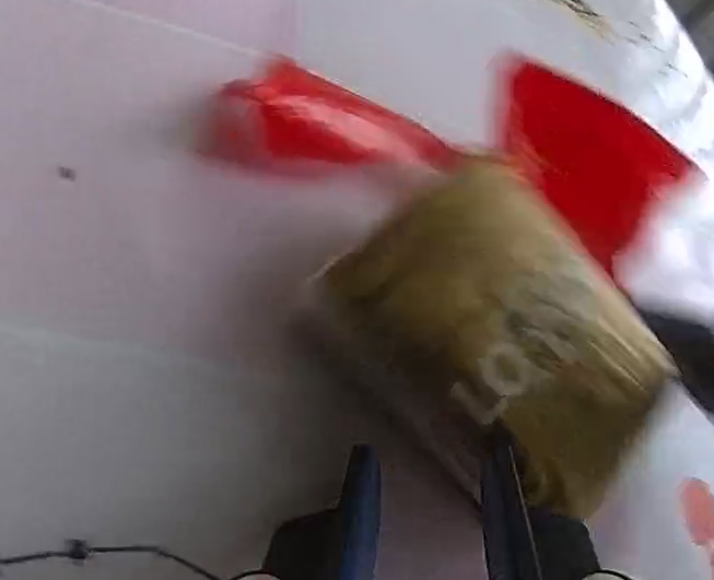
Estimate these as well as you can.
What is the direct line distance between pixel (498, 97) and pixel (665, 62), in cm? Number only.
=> 20.7
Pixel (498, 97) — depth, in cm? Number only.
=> 23.9
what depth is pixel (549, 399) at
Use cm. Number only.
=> 11.7
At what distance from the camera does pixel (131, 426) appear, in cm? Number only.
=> 11.6
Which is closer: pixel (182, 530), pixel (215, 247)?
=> pixel (182, 530)
